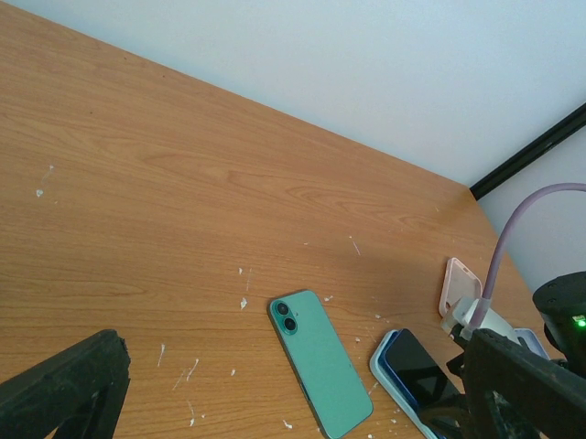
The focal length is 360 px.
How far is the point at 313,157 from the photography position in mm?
615

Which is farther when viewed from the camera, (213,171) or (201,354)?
(213,171)

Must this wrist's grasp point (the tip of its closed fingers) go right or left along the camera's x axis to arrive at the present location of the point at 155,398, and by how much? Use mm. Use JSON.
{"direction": "left", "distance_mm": 108}

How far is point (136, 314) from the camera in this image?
1.021 feet

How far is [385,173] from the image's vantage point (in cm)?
72.6

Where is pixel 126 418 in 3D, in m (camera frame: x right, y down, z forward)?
(-0.121, 0.147, 0.264)

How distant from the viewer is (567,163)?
0.795 metres

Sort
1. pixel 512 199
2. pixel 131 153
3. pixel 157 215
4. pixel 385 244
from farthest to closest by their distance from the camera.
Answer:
pixel 512 199 → pixel 385 244 → pixel 131 153 → pixel 157 215

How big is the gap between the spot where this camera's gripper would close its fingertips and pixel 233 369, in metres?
0.260

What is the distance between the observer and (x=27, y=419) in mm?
61

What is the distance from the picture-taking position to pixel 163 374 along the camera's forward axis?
0.965 feet

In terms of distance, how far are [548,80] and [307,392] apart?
75.7 cm

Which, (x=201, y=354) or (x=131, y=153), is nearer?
(x=201, y=354)

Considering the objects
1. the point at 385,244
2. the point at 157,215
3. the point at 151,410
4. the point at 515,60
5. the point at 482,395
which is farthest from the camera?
the point at 515,60

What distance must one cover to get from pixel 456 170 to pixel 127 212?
79.0 centimetres

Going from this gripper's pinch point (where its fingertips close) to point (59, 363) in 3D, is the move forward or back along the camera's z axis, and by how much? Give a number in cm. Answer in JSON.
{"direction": "back", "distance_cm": 2.3}

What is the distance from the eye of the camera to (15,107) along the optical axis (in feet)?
1.204

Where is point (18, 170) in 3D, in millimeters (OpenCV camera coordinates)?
(-253, -47, 330)

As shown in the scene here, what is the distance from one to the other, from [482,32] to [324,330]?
0.557 m

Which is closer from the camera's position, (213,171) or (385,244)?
(213,171)

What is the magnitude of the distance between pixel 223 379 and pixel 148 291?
4.13 inches

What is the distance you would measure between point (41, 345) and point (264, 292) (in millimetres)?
206

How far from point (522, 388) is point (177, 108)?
515 millimetres

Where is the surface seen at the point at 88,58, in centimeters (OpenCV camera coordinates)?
(-26.6, -21.5, 46.8)

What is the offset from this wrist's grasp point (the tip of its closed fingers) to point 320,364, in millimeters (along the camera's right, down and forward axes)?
(31, 115, 277)

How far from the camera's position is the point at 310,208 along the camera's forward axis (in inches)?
20.79

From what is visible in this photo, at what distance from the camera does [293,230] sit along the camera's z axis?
1.583 ft
